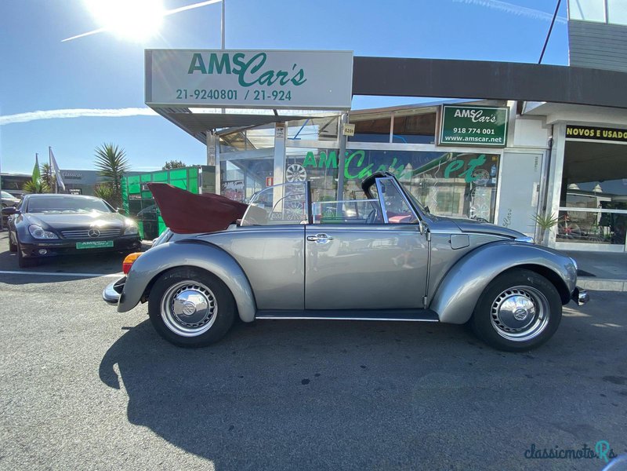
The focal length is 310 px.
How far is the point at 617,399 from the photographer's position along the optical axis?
89.7 inches

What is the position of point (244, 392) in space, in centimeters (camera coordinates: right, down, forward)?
(-51, 118, 232)

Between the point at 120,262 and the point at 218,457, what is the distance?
632 centimetres

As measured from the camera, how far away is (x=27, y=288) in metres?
4.79

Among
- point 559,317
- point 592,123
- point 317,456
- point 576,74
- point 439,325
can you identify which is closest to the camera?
point 317,456

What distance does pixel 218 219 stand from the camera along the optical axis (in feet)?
10.3

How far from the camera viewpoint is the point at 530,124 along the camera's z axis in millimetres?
8562

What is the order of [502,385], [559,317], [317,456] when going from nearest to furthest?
[317,456] < [502,385] < [559,317]

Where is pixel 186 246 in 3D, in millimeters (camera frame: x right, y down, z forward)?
(-1223, 102, 2969)

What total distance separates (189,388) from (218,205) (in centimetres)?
172

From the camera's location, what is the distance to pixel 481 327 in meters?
2.98

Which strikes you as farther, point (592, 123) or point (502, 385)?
point (592, 123)

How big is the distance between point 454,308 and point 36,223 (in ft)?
23.6

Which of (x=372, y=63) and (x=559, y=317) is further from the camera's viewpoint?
(x=372, y=63)

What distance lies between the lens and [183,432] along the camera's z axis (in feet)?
6.28

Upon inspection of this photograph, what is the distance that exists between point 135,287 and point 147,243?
22.5 ft

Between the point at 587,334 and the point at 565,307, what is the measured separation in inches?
44.2

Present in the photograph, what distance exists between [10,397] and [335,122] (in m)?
8.41

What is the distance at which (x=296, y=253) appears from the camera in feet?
9.95

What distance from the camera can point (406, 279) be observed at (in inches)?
120

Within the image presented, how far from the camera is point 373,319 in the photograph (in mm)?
2908

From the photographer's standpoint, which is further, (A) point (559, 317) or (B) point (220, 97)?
(B) point (220, 97)

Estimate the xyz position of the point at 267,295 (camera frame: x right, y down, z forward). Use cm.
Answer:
(-46, 60, 309)
